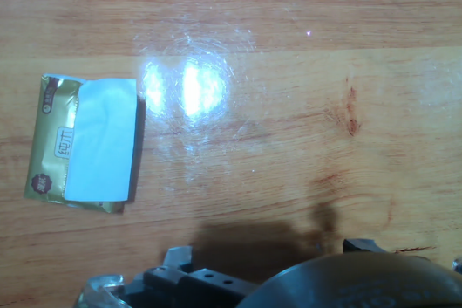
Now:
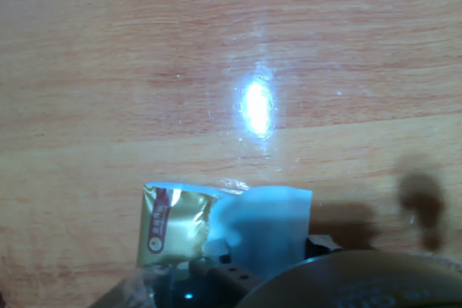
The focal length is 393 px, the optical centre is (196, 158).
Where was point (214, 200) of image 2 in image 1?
[81, 84]
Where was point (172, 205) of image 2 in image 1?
[57, 87]
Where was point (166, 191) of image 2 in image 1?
[55, 79]
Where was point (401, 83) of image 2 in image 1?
[208, 32]
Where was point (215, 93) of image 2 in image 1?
[97, 31]
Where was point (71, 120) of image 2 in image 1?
[1, 42]
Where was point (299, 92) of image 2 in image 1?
[149, 33]
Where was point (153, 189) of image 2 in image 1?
[47, 78]
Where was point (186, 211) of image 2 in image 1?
[66, 90]
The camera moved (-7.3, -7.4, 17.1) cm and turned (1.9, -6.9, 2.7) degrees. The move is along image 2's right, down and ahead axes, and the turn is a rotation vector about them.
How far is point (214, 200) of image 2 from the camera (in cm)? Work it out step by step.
In image 1: (81, 84)
Lens distortion: small
Corrected for the turn = (81, 84) rotated by (-1.9, 6.9, -2.7) degrees = (128, 103)
Parallax in y = 103 - 200 = -97 px
Pixels from centre = 103 - 158 = -55 px
Depth = (focal length * move down - pixels from centre * move ahead) / parallax = (393 * (-7.4) - (-55) * 17.1) / (-97) = (-2908.2 - (-940.5)) / (-97) = -1967.7 / (-97) = 20.3 cm
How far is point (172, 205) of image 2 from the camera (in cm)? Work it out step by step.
In image 1: (57, 87)
Lens distortion: small
Corrected for the turn = (57, 87) rotated by (-1.9, 6.9, -2.7) degrees = (106, 108)
Parallax in y = 108 - 205 = -97 px
Pixels from centre = 108 - 158 = -50 px
Depth = (focal length * move down - pixels from centre * move ahead) / parallax = (393 * (-7.4) - (-50) * 17.1) / (-97) = (-2908.2 - (-855)) / (-97) = -2053.2 / (-97) = 21.2 cm
